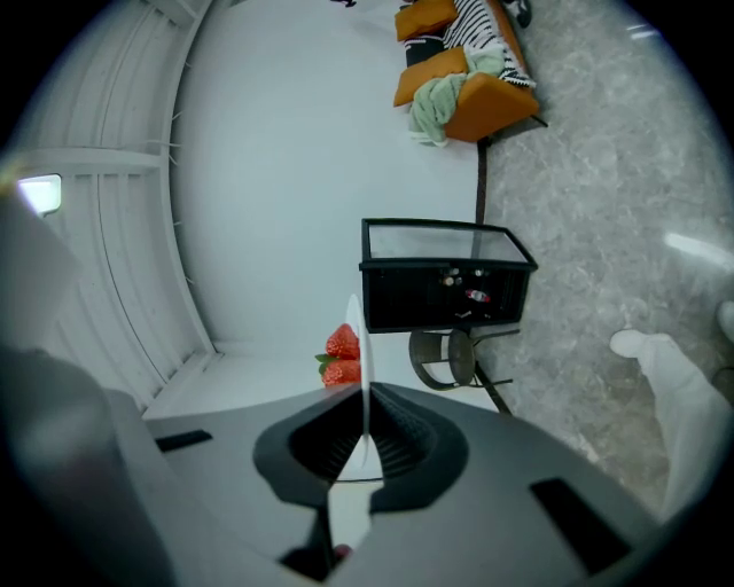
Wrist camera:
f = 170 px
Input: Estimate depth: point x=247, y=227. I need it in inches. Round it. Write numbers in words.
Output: Forty-six inches.
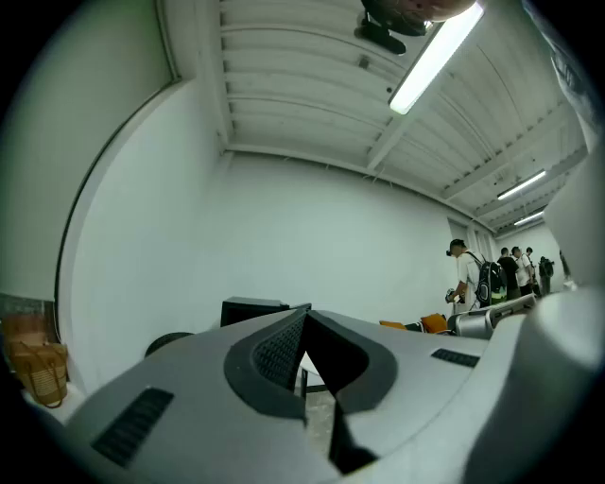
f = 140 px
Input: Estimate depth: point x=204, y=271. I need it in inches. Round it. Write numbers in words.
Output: Forty-nine inches.
